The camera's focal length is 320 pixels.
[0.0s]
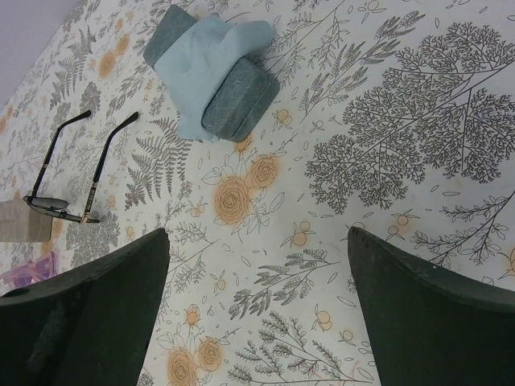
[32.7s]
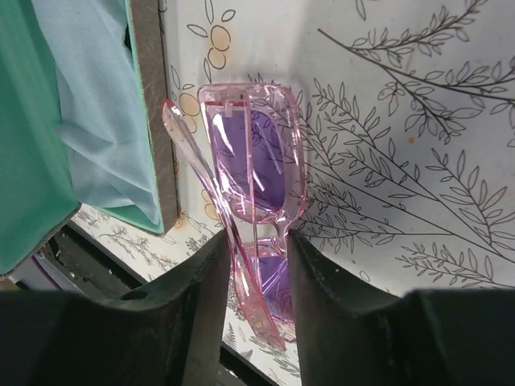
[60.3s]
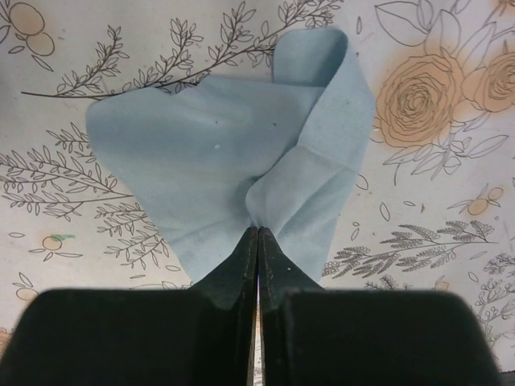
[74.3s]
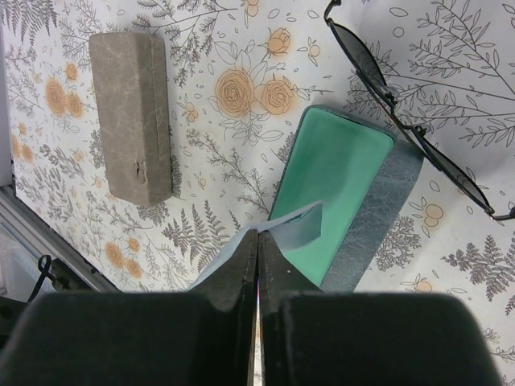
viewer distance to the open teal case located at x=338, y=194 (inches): 8.1
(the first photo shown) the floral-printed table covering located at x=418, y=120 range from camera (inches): 8.3
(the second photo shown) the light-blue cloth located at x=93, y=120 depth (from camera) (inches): 6.5
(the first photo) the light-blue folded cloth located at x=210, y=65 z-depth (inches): 10.7
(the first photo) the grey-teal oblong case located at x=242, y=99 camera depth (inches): 10.1
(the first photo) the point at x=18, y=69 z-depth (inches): 23.9
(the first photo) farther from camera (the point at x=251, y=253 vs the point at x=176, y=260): point at x=176, y=260
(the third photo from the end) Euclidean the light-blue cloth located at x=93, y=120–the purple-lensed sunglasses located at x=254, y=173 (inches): 3.7
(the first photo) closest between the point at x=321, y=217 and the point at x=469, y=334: point at x=469, y=334
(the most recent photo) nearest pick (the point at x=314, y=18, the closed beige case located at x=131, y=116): point at x=314, y=18
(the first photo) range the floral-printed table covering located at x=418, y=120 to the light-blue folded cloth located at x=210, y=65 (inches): 6.8
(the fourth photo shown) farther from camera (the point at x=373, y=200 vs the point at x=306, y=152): point at x=306, y=152
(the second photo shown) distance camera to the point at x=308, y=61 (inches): 4.2
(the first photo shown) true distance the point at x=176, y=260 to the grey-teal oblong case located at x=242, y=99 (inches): 6.8
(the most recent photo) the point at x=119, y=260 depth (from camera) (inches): 17.2
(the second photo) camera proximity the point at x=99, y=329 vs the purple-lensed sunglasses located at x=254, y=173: point at x=99, y=329
